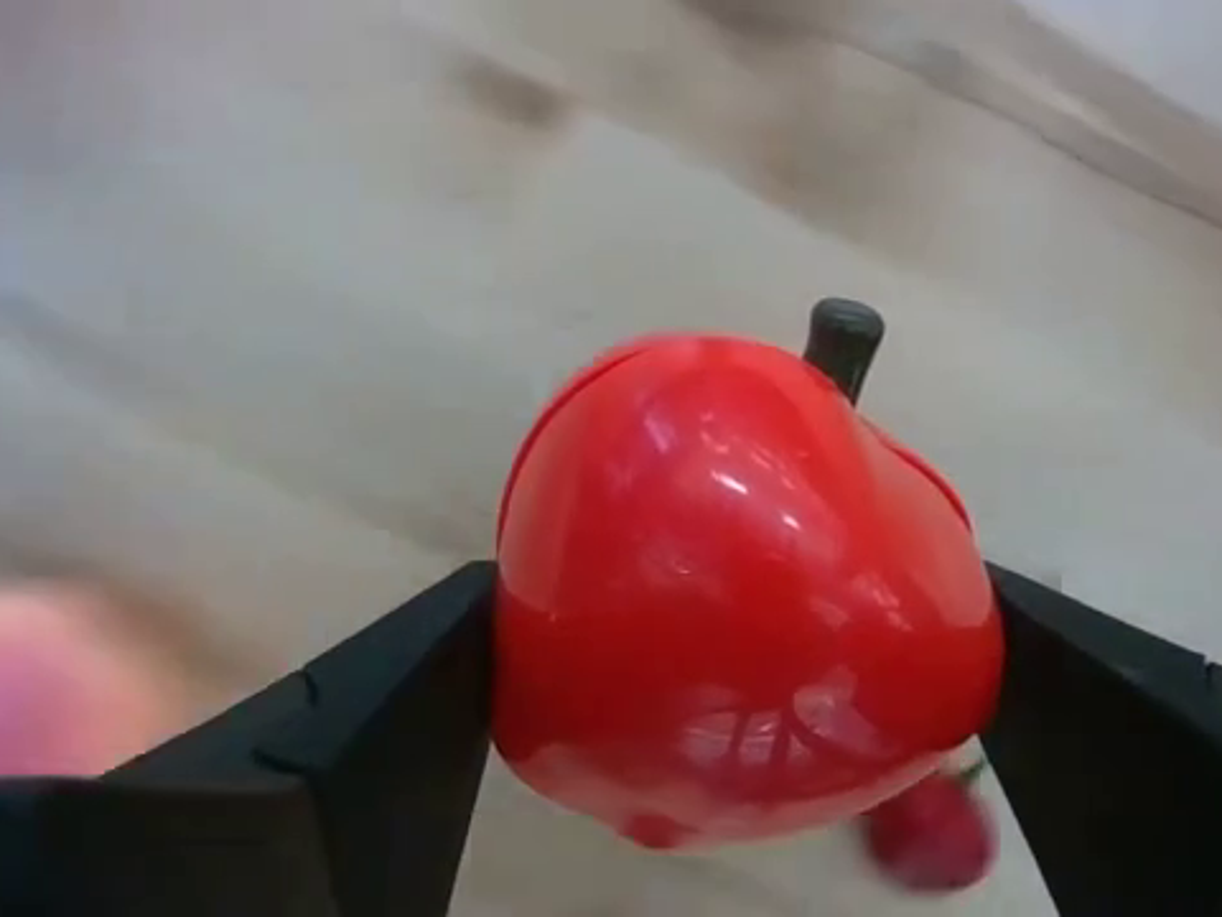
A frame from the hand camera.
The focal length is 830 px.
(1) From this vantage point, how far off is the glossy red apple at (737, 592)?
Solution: Approximately 0.078 m
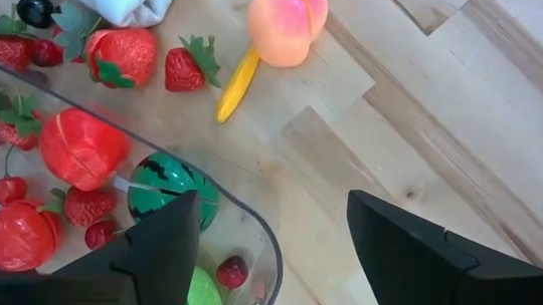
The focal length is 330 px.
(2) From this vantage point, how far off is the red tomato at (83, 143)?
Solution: Approximately 0.208 m
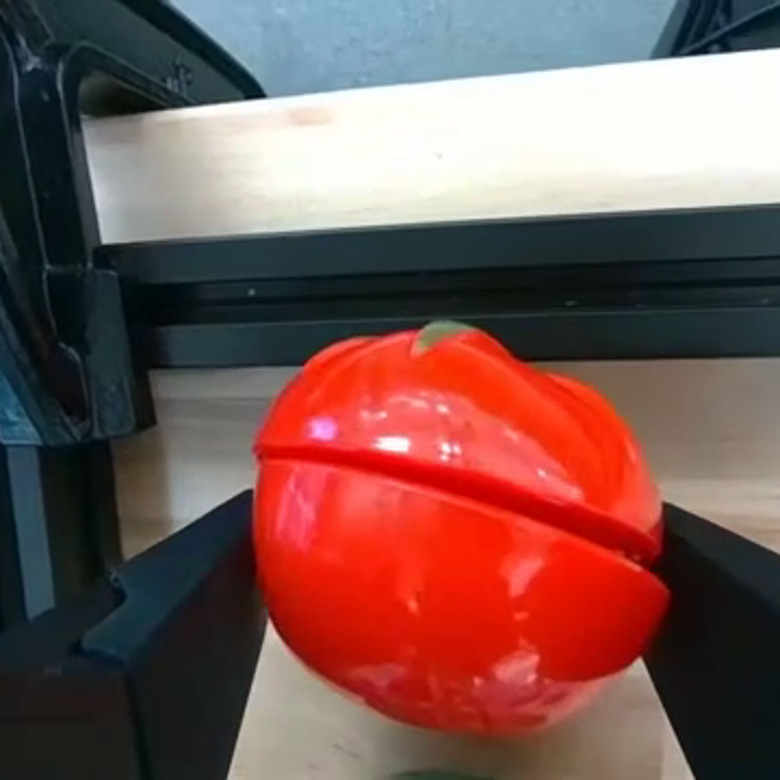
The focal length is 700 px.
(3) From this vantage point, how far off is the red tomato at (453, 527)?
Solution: Approximately 0.075 m
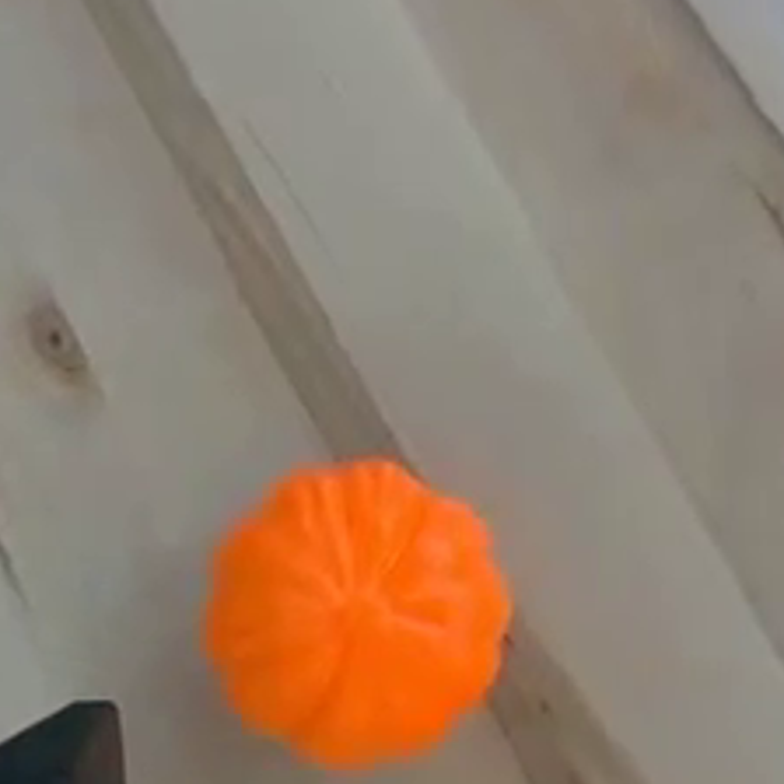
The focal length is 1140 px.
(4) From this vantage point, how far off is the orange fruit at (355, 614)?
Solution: Approximately 0.179 m
